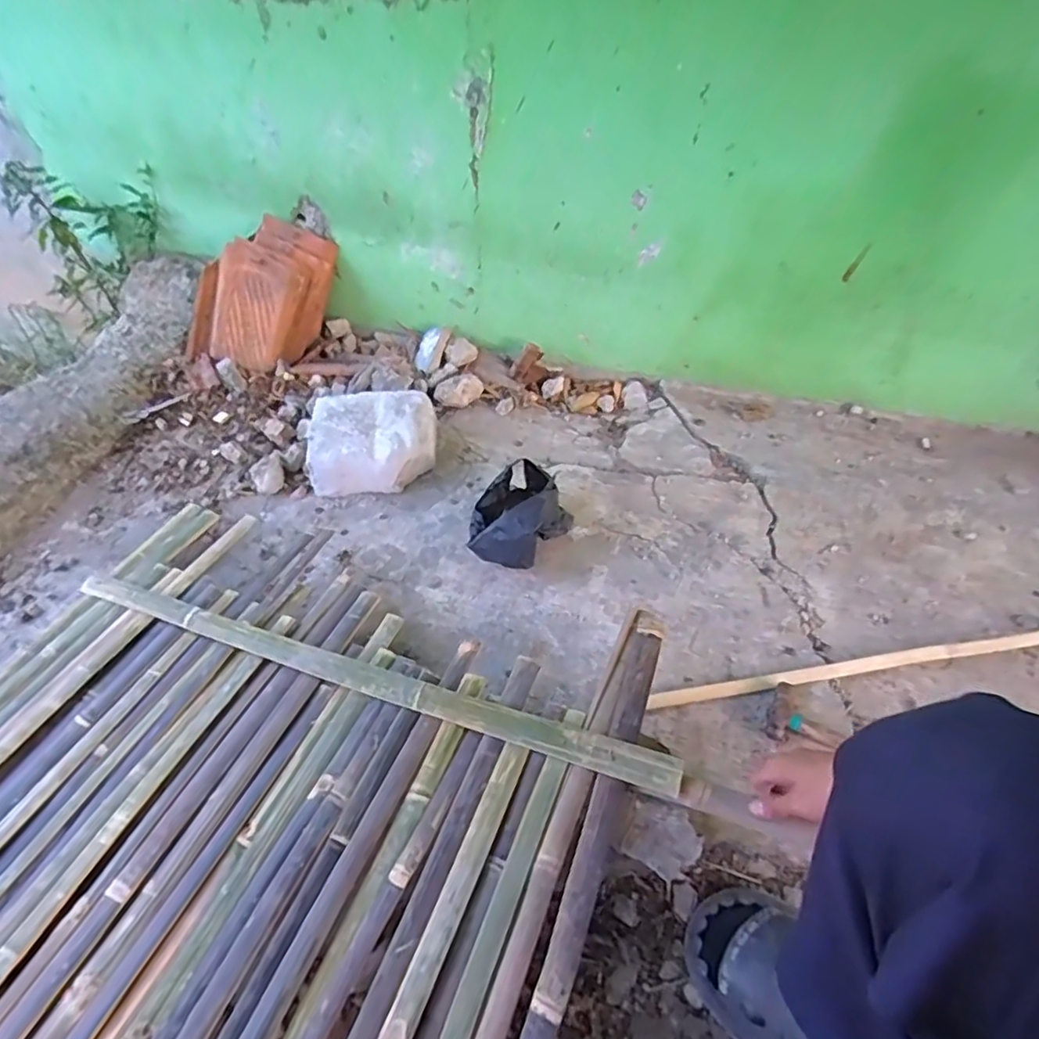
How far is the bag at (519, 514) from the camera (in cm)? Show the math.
Edge pixels: (477, 556), (554, 479)
Physical size ~ 18.0 cm
Apparent size = sqrt((554 - 477)**2 + (556 - 479)**2) = 109 px
Focal length ~ 620 px
Distance from the camera = focal length * physical size / apparent size = 620 * 18.0 / 109 = 102.4 cm
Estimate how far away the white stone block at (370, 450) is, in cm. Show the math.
Edge pixels: (306, 443), (436, 443)
Physical size ~ 25.2 cm
Apparent size = 436 - 306 = 130 px
Distance from the camera = focal length * physical size / apparent size = 620 * 25.2 / 130 = 120.2 cm
